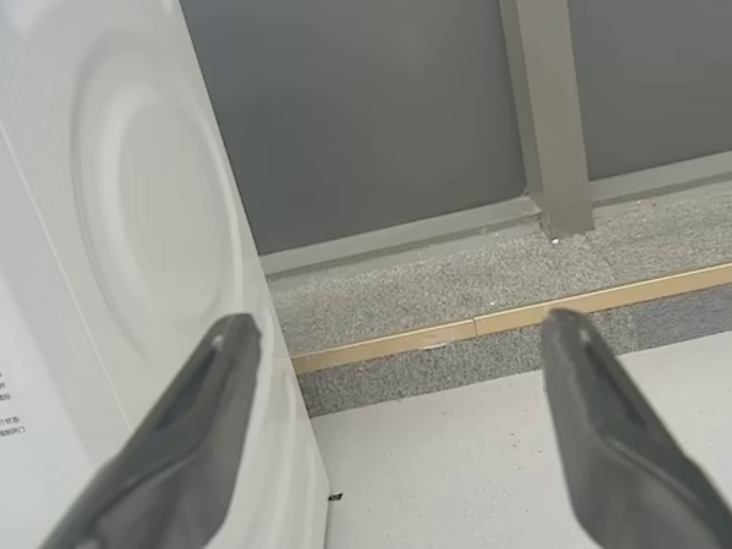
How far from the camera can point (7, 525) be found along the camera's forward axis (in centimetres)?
42.5

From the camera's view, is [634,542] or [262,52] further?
[262,52]

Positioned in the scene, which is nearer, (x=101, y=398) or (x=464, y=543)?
(x=101, y=398)

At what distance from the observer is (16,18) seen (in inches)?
17.08

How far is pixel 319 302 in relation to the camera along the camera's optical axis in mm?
1311

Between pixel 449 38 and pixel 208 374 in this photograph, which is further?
pixel 449 38

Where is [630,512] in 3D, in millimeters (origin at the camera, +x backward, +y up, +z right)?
(-81, -28, 31)

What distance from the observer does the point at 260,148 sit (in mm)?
1398

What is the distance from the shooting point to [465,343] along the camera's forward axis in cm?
114.1

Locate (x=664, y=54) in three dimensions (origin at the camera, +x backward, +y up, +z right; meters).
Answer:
(-1.343, 0.426, 0.576)

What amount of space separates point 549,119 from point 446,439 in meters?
0.602

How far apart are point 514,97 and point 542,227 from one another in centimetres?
25.2

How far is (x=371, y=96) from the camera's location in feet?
4.490

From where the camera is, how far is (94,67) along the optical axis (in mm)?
528

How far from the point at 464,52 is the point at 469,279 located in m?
0.438

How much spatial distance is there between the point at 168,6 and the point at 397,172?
736 mm

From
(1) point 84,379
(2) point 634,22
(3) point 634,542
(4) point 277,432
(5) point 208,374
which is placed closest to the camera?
(3) point 634,542

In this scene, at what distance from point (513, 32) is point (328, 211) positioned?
491mm

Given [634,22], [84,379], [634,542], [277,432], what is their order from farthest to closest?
1. [634,22]
2. [277,432]
3. [84,379]
4. [634,542]

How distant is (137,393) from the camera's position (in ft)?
1.589

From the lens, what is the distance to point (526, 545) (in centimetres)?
83.6

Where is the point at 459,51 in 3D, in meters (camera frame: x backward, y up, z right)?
(-1.343, 0.423, 0.178)

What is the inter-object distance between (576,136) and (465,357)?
0.458 metres
